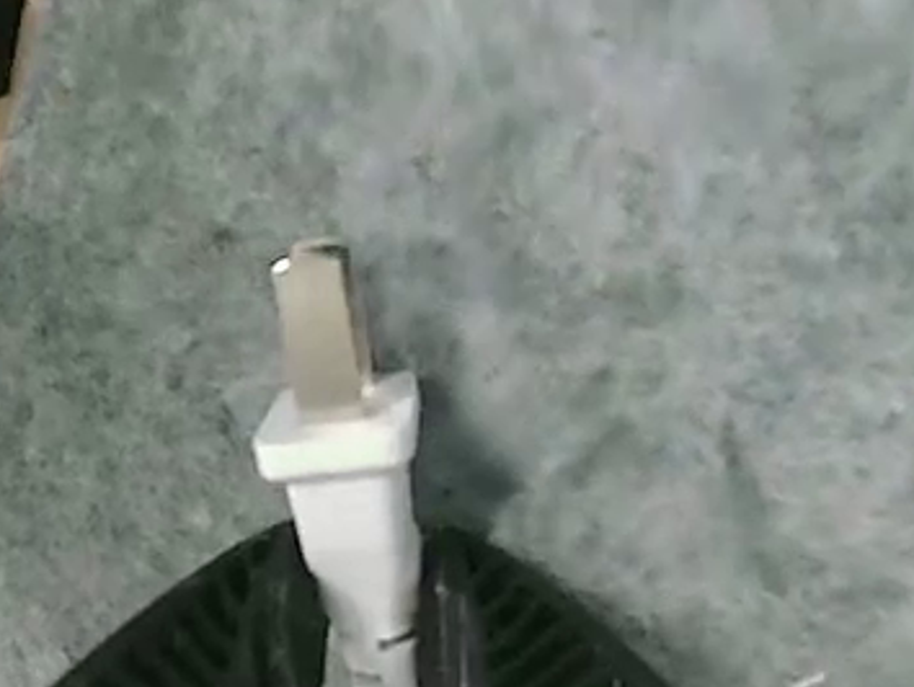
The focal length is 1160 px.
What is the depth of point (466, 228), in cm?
12.5
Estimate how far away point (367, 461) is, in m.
0.12
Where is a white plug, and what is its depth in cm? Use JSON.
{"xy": [339, 432], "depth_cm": 11.5}
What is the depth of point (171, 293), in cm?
14.8
